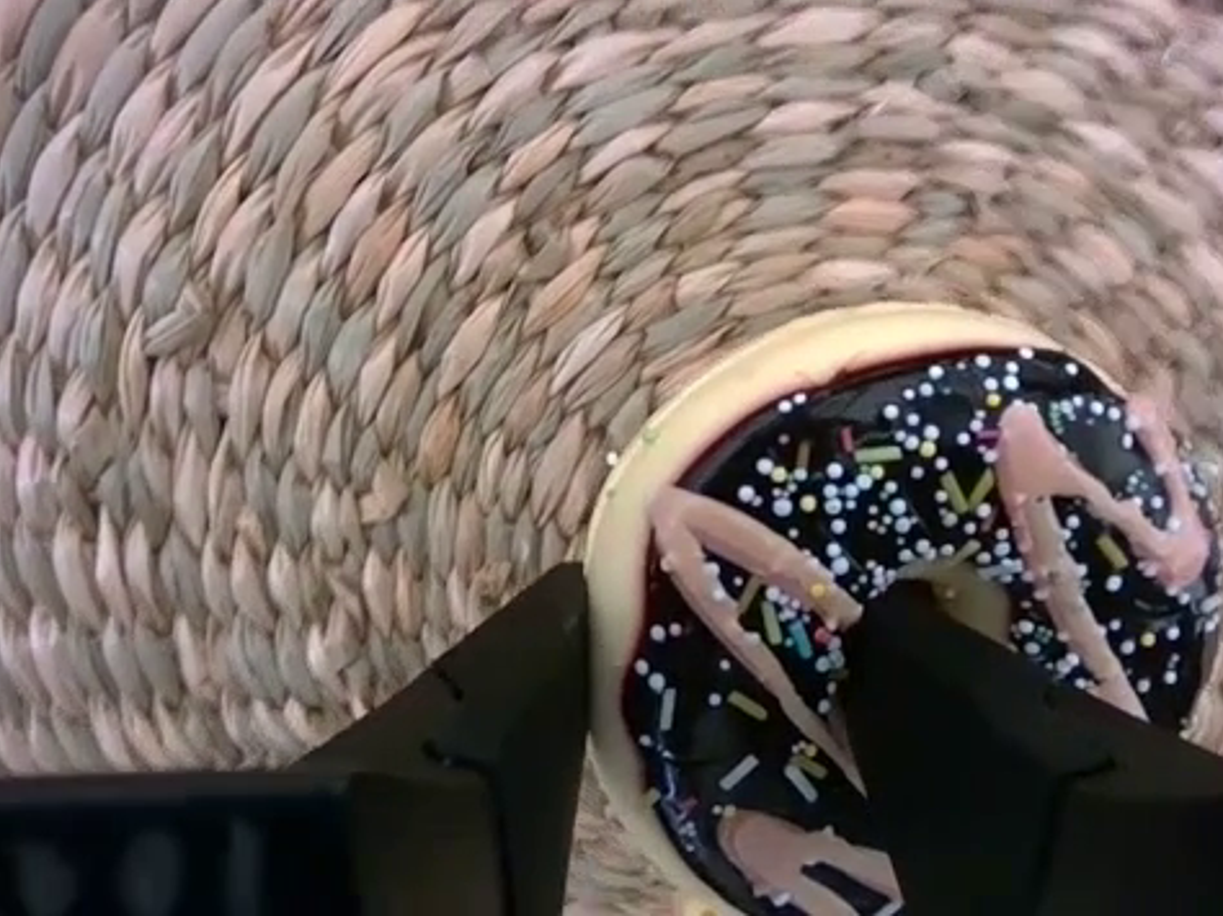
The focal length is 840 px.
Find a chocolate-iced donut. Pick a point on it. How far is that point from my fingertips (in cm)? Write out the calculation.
Where the fingertips would meet: pixel (725, 604), depth ≈ 11.0 cm
Chocolate-iced donut: pixel (901, 442), depth ≈ 8.6 cm
Ahead = object depth - fingertip depth = 8.6 - 11.0 = -2.4 cm
Right of the fingertips ≈ 1.6 cm
Down from the fingertips ≈ -2.1 cm
Distance = √(ahead² + right² + down²) = √((-2.4)² + 1.6² + (-2.1)²) = 3.6 cm
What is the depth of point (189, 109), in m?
0.098
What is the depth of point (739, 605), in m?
0.087
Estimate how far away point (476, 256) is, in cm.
10.6
